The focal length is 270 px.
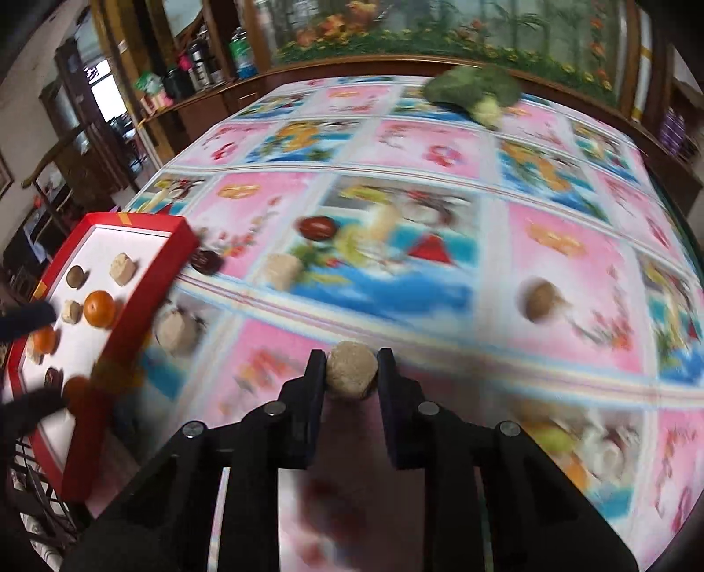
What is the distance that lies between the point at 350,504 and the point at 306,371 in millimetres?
63

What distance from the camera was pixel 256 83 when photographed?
99.0 cm

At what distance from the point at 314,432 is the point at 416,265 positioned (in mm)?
110

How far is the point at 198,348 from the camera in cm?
14.1

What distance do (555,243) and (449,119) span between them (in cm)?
22.4

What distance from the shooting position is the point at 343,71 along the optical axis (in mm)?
879

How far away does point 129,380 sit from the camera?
0.13m

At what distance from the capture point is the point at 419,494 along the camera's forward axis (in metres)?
0.09

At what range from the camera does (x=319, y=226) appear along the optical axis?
170 millimetres

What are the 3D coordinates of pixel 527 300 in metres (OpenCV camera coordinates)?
(0.101, 0.006, 0.129)

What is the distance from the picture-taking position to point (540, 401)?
0.325ft

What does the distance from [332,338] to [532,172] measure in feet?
0.79

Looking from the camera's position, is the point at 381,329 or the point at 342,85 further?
the point at 342,85

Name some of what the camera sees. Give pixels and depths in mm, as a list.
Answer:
- tan round fruit (352, 370): 114 mm
- red tray (131, 303): 138 mm

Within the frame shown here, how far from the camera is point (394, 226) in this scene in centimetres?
17.4

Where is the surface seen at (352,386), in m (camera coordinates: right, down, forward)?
(0.002, 0.041, 0.112)

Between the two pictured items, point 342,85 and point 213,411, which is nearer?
point 213,411

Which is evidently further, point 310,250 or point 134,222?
point 134,222
